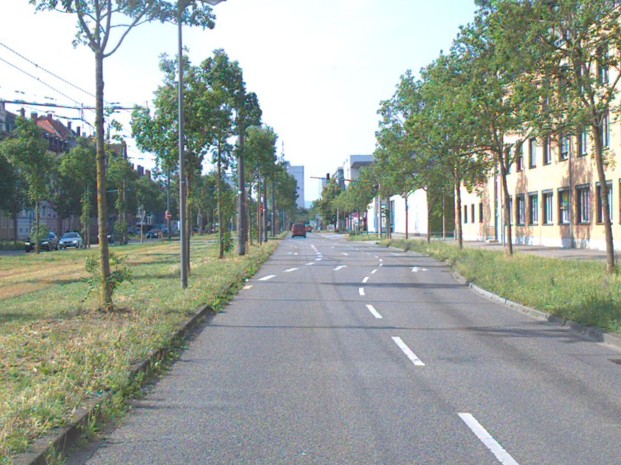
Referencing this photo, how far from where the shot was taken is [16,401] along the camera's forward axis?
786 centimetres

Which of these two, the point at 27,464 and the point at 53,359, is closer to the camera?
the point at 27,464

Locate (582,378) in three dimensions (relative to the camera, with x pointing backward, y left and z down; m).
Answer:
(-10.73, -2.91, 1.49)

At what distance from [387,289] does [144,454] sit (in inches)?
768

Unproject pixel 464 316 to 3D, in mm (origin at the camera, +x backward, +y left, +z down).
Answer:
(-18018, -2765, 1446)

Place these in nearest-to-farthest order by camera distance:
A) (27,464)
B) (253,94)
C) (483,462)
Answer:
(27,464)
(483,462)
(253,94)

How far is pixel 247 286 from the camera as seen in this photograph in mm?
26198

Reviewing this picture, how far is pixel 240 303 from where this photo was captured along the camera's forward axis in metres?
20.5

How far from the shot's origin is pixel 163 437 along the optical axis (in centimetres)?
745

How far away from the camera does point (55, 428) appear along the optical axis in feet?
22.7

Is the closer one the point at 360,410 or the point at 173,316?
the point at 360,410

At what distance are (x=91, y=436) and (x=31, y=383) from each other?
1675 millimetres

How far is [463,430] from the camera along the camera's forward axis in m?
7.89

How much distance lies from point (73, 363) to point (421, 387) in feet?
12.0

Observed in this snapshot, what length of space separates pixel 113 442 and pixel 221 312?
1095 cm

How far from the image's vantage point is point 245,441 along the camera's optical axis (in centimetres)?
731

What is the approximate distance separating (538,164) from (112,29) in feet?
166

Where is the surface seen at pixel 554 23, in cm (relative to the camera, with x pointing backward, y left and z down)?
(-2869, -700, -573)

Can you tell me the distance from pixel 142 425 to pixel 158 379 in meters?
2.42

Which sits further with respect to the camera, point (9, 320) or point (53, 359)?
point (9, 320)

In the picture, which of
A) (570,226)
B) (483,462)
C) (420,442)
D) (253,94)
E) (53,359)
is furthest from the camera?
(570,226)

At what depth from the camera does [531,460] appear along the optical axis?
689 cm

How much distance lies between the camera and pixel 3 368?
10.2m
